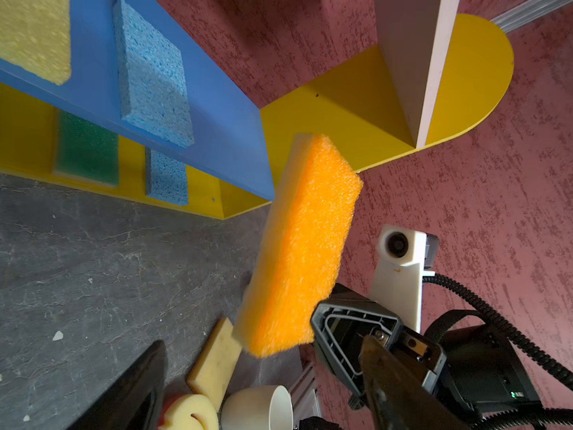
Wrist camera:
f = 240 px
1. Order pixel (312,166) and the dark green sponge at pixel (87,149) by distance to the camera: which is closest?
Pixel (312,166) is the nearer one.
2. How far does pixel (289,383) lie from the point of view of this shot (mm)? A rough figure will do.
Depth: 628 millimeters.
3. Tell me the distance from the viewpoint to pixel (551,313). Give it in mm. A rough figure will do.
Its depth is about 595 millimeters.
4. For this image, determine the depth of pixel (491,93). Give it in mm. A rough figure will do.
I'd estimate 373 millimeters.
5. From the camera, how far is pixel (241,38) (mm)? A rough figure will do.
524 millimeters, roughly.
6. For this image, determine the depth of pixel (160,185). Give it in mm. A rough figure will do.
It's about 372 millimeters away.
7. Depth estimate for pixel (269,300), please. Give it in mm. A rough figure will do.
Estimated at 126 millimeters.
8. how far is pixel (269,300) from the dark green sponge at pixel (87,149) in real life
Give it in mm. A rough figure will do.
Just about 301 millimeters.
